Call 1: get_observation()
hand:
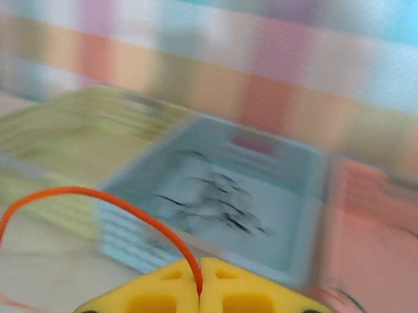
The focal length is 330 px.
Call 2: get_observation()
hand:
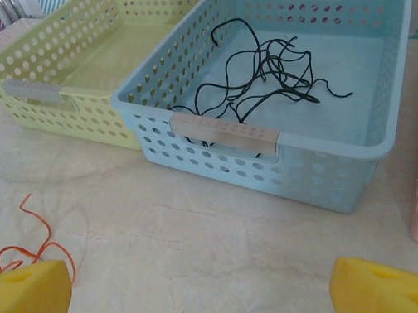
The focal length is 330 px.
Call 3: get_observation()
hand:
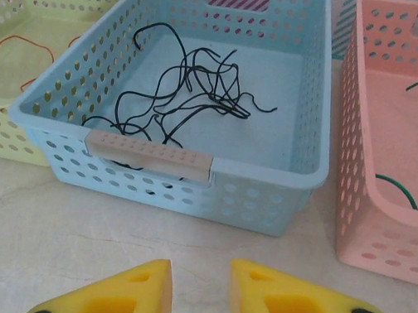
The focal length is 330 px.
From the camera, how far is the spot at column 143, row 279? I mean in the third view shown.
78mm, roughly.
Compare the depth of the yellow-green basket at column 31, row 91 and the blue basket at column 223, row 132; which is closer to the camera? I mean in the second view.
The blue basket is closest.
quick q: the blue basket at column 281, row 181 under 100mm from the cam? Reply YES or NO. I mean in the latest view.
NO
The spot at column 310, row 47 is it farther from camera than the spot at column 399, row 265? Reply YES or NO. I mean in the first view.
YES
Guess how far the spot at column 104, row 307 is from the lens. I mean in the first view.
Maybe 65mm.
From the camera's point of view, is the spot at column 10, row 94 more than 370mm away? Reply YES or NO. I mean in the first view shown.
YES
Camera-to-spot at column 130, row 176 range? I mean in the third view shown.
The camera is 233mm from the spot at column 130, row 176.
